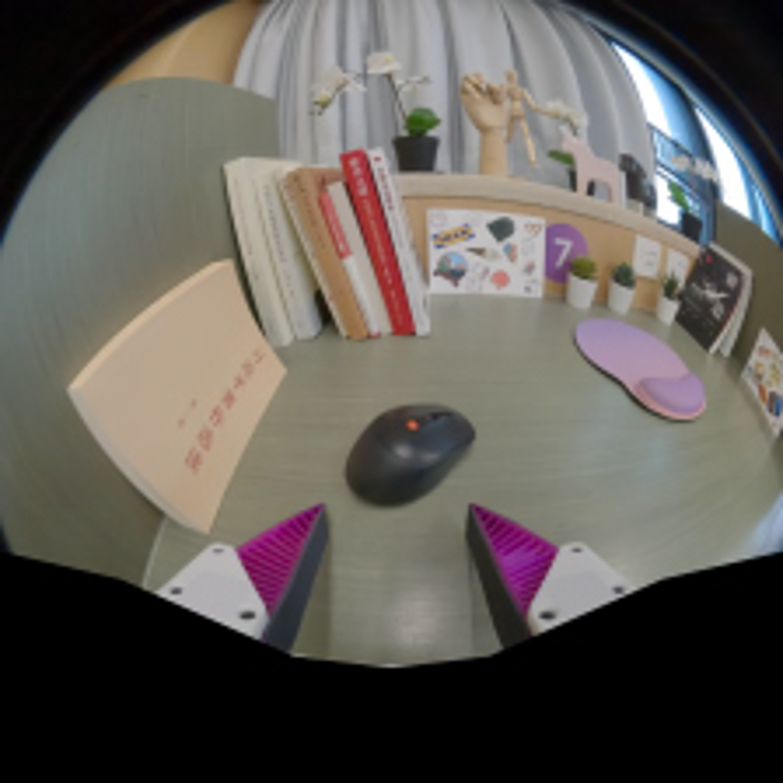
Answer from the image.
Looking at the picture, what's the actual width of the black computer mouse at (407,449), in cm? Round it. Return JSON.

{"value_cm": 6}

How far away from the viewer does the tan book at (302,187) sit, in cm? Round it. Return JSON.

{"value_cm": 27}

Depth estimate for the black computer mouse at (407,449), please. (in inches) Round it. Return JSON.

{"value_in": 8}

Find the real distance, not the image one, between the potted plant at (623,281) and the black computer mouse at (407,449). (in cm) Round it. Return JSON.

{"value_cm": 54}

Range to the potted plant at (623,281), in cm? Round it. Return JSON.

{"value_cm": 43}

